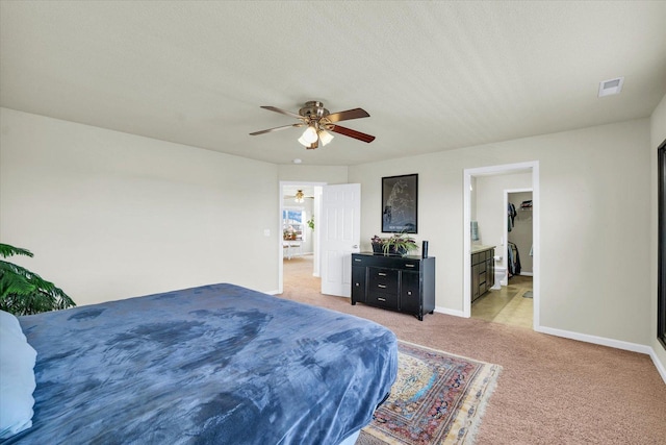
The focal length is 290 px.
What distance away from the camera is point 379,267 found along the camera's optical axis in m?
4.51

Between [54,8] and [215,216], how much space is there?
3.20 meters

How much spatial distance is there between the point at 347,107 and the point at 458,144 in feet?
6.76

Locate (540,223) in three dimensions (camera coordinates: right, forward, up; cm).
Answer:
(260, 363, -1)

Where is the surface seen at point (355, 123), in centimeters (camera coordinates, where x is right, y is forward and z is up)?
(25, 322, 110)

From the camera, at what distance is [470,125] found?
130 inches

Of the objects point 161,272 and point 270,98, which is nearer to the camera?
point 270,98

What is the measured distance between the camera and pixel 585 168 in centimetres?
337

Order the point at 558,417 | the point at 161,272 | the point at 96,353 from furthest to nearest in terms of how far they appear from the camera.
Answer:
the point at 161,272 → the point at 558,417 → the point at 96,353

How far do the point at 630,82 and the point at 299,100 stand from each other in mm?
2693

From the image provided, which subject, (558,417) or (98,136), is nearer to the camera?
(558,417)

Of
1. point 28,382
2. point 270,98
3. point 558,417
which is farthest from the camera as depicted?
point 270,98

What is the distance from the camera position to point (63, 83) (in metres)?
2.38

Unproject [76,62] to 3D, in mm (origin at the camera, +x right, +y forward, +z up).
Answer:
(-1827, 2062, 1141)

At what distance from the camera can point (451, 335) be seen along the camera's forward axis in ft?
11.4

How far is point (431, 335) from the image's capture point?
3.48 m

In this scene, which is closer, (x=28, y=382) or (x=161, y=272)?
(x=28, y=382)

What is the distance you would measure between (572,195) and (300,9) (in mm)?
3645

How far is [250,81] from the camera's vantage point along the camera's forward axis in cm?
231

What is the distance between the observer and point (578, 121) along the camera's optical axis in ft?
10.3

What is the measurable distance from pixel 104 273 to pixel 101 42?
2.71 meters

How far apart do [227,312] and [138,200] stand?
262cm

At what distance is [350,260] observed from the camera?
5352 mm
